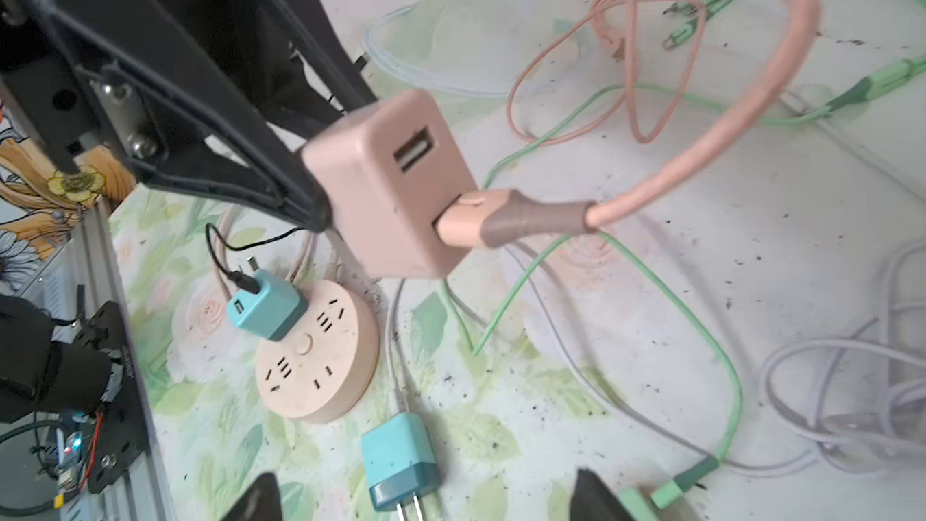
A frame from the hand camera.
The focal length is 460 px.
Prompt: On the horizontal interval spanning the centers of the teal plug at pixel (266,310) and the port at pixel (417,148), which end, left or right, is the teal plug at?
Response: Left.

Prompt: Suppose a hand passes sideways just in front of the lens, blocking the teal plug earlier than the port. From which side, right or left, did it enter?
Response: Left.

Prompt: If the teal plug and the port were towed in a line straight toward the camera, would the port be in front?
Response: Yes.

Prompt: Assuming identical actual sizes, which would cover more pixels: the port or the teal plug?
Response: The port.

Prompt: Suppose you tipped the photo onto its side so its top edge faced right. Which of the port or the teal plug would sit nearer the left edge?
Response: The teal plug.

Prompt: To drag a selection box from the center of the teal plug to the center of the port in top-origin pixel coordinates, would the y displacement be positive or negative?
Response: Negative.

